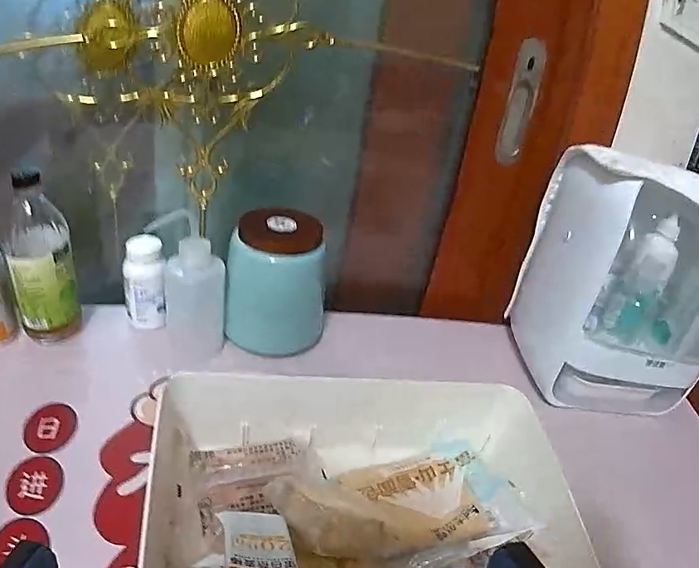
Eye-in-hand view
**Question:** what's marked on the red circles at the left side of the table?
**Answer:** White Chinese characters

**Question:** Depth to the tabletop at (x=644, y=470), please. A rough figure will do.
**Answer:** 516 mm

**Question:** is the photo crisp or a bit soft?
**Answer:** It's a bit soft, with fine details like the small label text smeared.

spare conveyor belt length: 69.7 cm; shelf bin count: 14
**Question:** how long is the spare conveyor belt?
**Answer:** The spare conveyor belt is 69.7 cm long.

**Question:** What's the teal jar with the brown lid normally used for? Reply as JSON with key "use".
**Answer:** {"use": "storing things"}

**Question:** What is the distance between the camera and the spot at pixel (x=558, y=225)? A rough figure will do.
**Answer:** 550 mm

